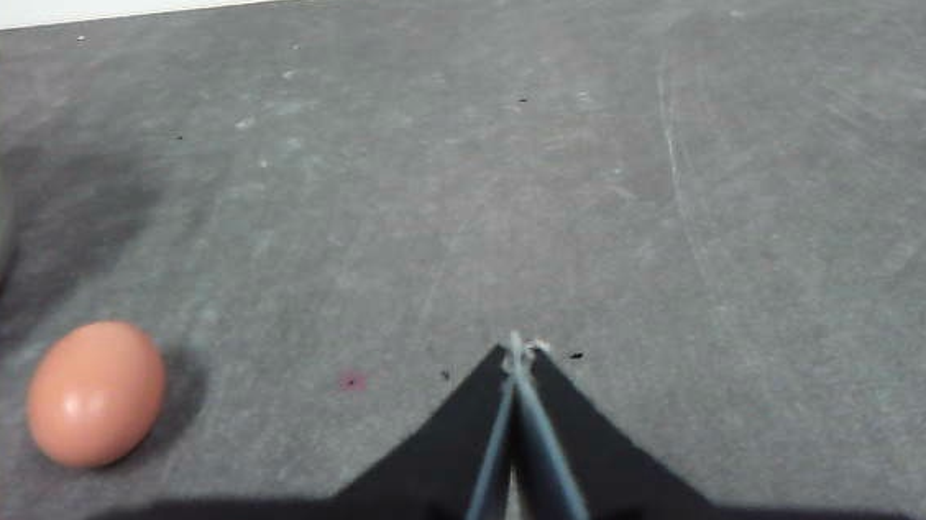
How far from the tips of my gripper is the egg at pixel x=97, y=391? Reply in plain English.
Distance from the claw tips to the egg at pixel x=97, y=391 is estimated at 18.9 centimetres.
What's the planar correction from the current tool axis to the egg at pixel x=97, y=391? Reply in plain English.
To line the gripper up with the egg at pixel x=97, y=391 in its own frame, it should move 14.4 centimetres left and 7.3 centimetres down.
